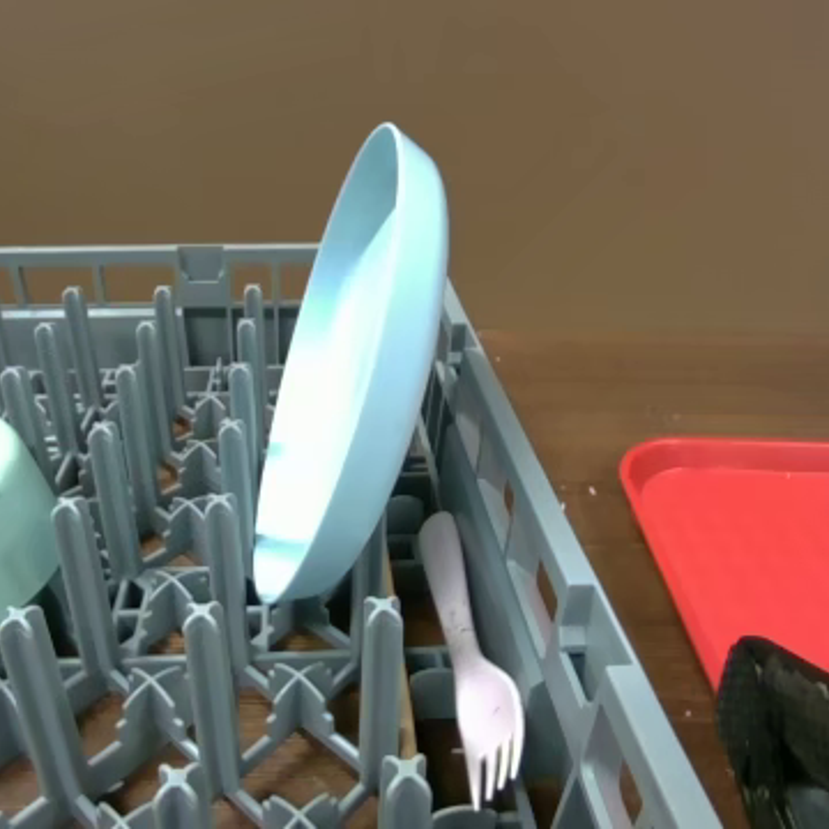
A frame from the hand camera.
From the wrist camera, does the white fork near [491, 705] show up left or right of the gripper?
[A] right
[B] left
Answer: A
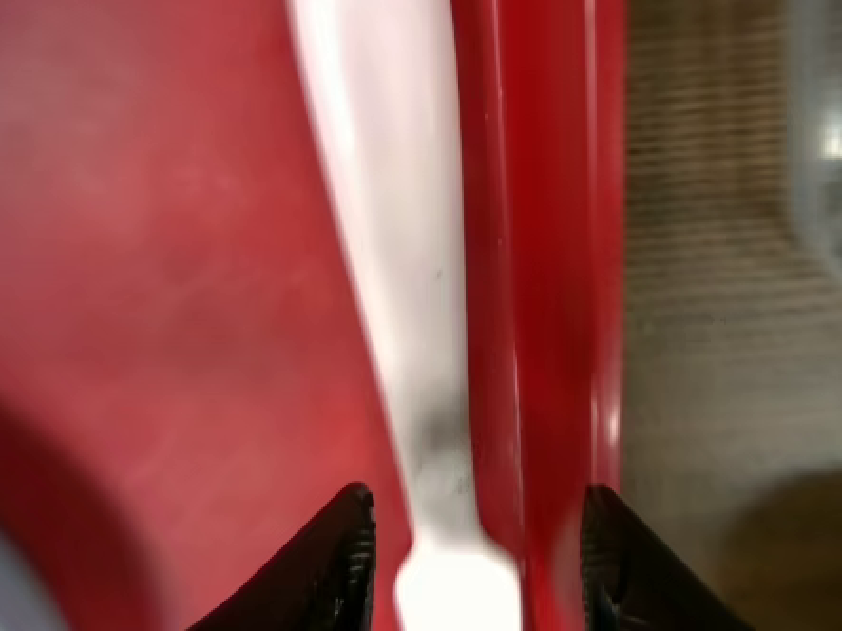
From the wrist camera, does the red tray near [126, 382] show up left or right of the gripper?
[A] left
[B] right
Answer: A
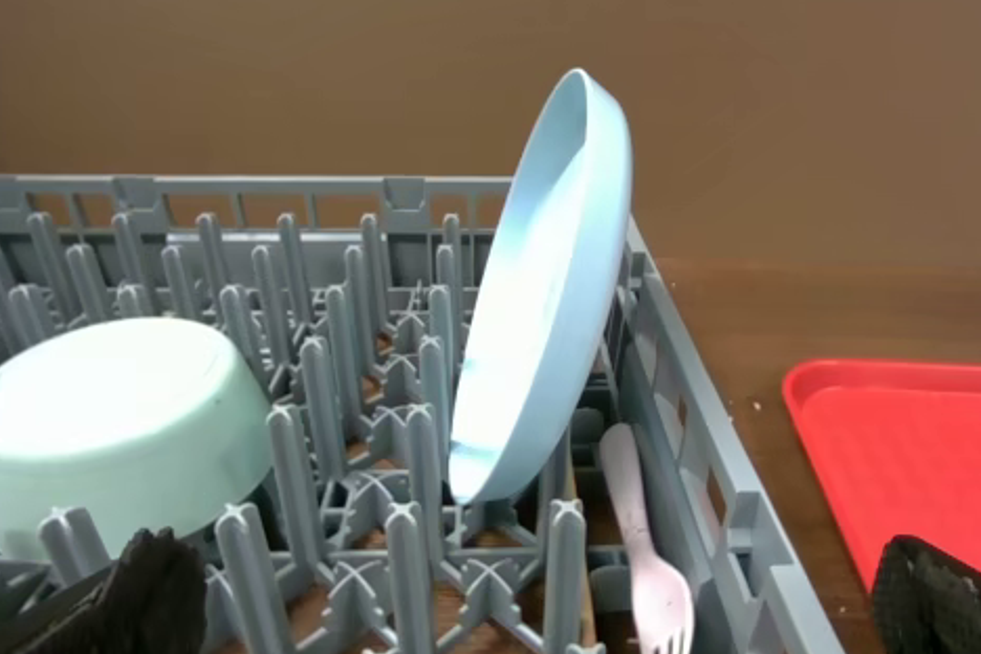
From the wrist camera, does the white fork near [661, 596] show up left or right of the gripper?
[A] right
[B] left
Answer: A
